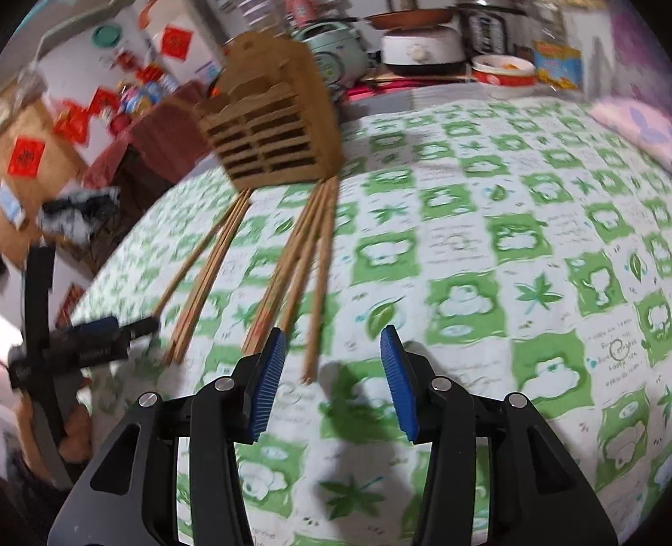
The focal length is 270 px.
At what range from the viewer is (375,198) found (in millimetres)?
217

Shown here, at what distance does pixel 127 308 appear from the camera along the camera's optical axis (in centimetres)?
24.2

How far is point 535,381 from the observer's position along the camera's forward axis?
89 mm

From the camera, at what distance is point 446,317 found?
130mm

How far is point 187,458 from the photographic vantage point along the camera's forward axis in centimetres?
11.3

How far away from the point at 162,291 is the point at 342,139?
0.29m

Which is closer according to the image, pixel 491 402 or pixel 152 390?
pixel 491 402

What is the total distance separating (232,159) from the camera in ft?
0.91

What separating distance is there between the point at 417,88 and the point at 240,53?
39.9cm

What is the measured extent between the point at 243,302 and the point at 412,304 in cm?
12.0

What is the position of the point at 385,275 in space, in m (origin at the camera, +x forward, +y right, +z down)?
(0.161, 0.030, 0.002)

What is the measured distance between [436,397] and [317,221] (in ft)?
0.57

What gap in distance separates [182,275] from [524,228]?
30.3 centimetres

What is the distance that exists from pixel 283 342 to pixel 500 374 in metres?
0.10

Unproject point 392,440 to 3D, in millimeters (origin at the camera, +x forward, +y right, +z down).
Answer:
(99, 25, 75)

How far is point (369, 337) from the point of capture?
5.45 inches

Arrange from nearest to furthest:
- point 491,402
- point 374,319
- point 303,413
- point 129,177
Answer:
point 491,402 < point 303,413 < point 374,319 < point 129,177

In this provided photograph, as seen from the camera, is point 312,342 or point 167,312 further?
point 167,312

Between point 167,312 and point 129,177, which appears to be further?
point 129,177

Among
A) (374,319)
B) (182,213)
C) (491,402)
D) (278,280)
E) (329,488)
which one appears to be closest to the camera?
(491,402)

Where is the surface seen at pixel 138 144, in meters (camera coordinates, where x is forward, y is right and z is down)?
(1.080, -1.143, -0.735)

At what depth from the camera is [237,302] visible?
0.19 meters

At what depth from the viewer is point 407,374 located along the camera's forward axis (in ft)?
0.27
